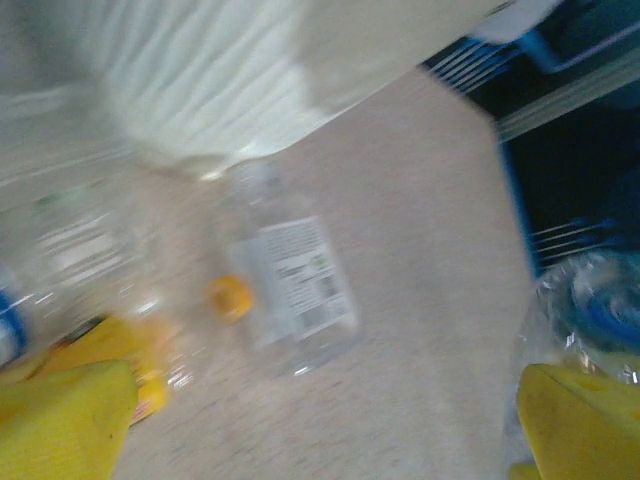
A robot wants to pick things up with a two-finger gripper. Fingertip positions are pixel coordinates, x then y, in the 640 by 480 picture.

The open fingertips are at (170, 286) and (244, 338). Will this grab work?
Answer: No

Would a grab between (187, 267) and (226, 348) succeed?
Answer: Yes

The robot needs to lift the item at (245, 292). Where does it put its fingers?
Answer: [[200, 272], [227, 335]]

